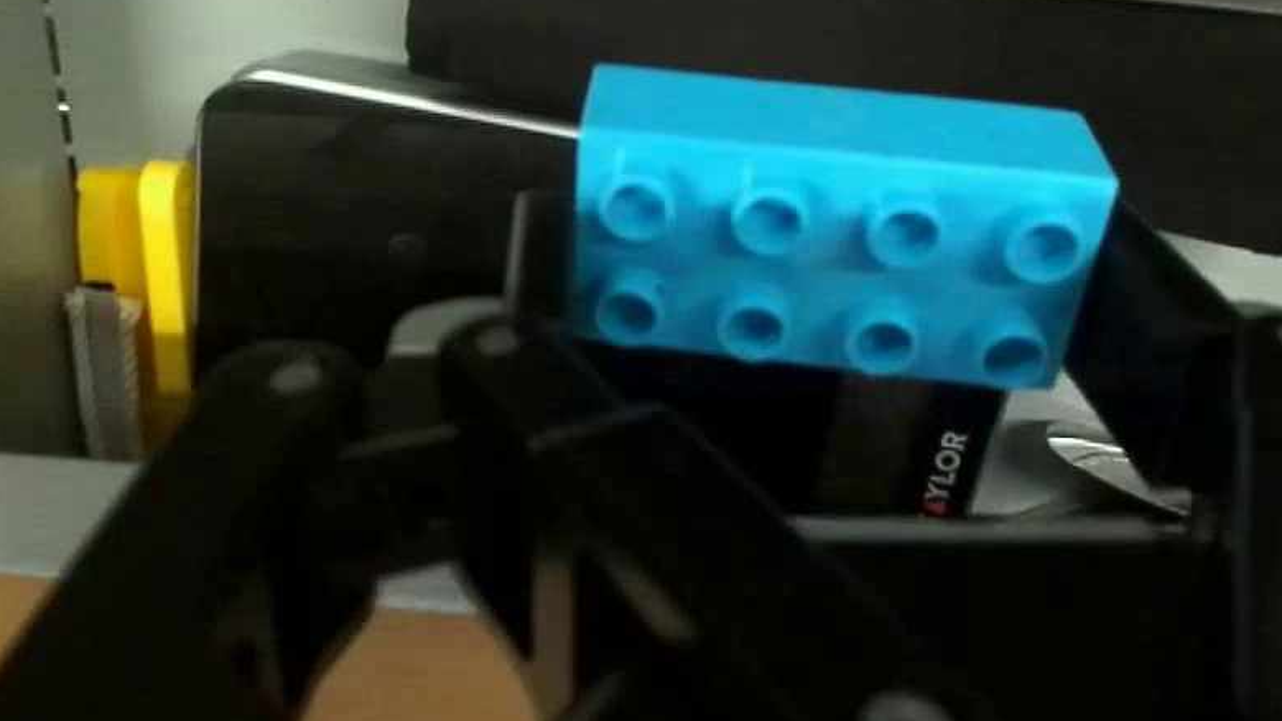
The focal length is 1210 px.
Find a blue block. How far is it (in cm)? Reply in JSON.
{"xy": [830, 227], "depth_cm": 14.7}
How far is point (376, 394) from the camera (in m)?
0.12
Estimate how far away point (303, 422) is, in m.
0.10
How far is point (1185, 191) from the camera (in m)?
0.25
